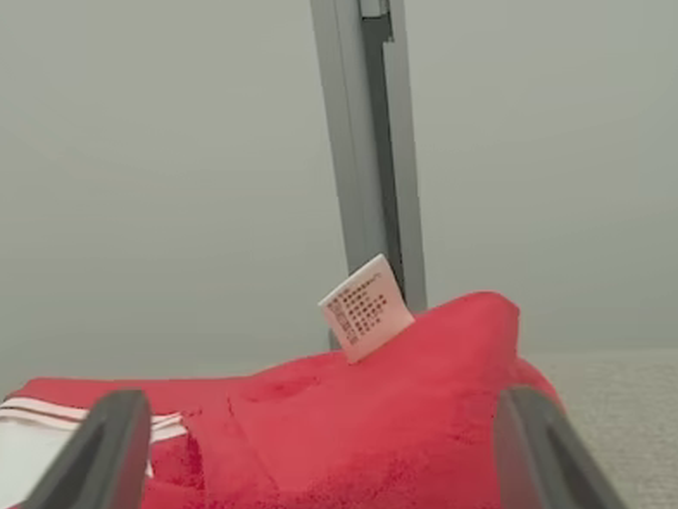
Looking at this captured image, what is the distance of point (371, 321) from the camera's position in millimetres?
264

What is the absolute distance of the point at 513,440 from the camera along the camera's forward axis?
3.78 inches

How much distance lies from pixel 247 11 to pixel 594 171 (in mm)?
289

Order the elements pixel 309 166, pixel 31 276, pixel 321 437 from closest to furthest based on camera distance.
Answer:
1. pixel 321 437
2. pixel 309 166
3. pixel 31 276

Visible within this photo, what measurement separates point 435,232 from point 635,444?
40.3 centimetres

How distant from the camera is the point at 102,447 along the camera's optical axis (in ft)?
0.296

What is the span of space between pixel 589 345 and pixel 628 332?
0.033 m

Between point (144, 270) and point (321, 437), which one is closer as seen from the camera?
point (321, 437)

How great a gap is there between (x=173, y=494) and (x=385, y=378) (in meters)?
0.078

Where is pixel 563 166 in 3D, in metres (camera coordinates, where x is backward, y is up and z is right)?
(-0.665, 0.066, 0.170)

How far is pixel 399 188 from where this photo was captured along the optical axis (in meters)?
0.700

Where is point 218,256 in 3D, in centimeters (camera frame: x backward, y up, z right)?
(-74.1, -0.2, -10.5)

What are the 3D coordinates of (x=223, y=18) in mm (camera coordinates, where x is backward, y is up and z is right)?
(-669, 179, -89)

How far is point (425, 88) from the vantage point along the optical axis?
664 mm

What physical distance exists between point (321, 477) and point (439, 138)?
0.513 m

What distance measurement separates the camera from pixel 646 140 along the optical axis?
2.124 ft

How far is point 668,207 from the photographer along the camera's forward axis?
2.172 ft

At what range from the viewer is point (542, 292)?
2.316 ft

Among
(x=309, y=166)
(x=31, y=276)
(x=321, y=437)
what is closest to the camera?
(x=321, y=437)

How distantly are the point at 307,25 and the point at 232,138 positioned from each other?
0.109 meters

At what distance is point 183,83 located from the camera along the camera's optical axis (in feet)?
2.271
